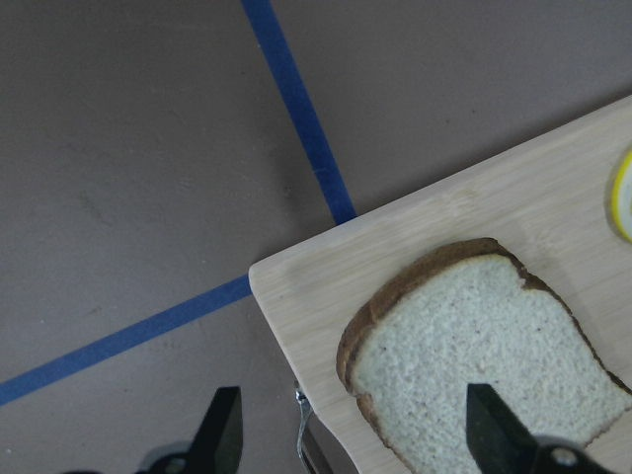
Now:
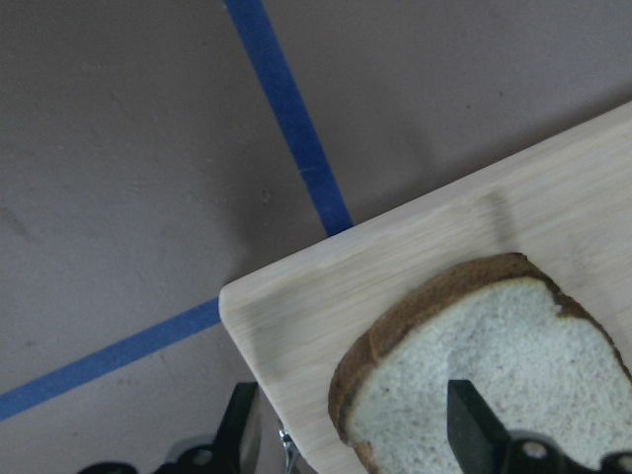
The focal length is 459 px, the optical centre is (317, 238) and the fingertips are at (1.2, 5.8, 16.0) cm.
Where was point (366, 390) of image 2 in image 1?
[367, 347]
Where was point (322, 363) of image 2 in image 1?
[332, 328]
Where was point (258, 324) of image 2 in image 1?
[280, 293]
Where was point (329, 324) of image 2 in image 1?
[338, 294]
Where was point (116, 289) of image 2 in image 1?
[166, 265]
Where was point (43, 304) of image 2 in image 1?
[109, 276]
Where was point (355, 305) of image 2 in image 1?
[359, 279]
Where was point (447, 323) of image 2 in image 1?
[432, 292]
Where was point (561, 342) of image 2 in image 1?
[527, 311]
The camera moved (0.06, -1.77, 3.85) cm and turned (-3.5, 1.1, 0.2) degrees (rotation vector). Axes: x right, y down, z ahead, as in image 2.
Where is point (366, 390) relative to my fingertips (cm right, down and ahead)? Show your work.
Same point in image 1: (367, 347)
Lens distortion: small
Corrected for the turn = (367, 347) rotated by (3.5, -1.1, -0.2) degrees = (358, 317)
Shift in y = 317 − 390 = -73 px
Pixels from centre = 317 − 238 = 79 px
Depth = (focal length × move down − pixels from centre × move ahead) ÷ shift = (459 × (-1.77) − 79 × 3.85) ÷ (-73) = (-812.43 − 304.15) ÷ (-73) = -1116.58 ÷ (-73) = 15.3 cm
Right of the camera = (x − centre x) × depth ÷ focal length = (366 − 317) × 15.3 ÷ 459 = 1.6 cm
Down from the camera = (y − centre y) × depth ÷ focal length = (390 − 238) × 15.3 ÷ 459 = 5.1 cm
From the fingertips = (right, down, depth) − fingertips = (1.6, 5.1, 15.3) − (1.2, 5.8, 16.0) = (0.4, -0.7, -0.7) cm
Between the fingers? yes
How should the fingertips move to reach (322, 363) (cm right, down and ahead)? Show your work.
Same point in image 1: (332, 328)
Lens distortion: small
Corrected for the turn = (332, 328) rotated by (3.5, -1.1, -0.2) degrees = (323, 299)
Shift in y = 299 − 363 = -64 px
Pixels from centre = 299 − 238 = 61 px
Depth = (focal length × move down − pixels from centre × move ahead) ÷ shift = (459 × (-1.77) − 61 × 3.85) ÷ (-64) = (-812.43 − 234.85) ÷ (-64) = -1047.28 ÷ (-64) = 16.4 cm
Right of the camera = (x − centre x) × depth ÷ focal length = (322 − 317) × 16.4 ÷ 459 = 0.2 cm
Down from the camera = (y − centre y) × depth ÷ focal length = (363 − 238) × 16.4 ÷ 459 = 4.5 cm
From the fingertips = (right, down, depth) − fingertips = (0.2, 4.5, 16.4) − (1.2, 5.8, 16.0) = (-1.0, -1.3, 0.4) cm
Between the fingers? maybe
